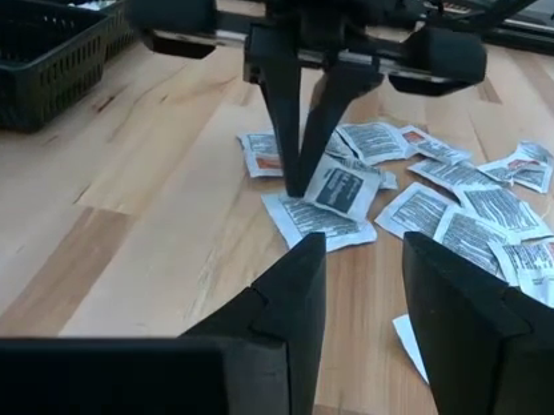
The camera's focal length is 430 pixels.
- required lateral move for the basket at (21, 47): left
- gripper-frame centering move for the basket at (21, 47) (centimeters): 25.7 left, 3.8 up
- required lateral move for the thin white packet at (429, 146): right
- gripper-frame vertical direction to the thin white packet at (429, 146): down
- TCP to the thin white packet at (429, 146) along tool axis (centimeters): 23.4
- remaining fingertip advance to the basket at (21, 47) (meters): 0.261
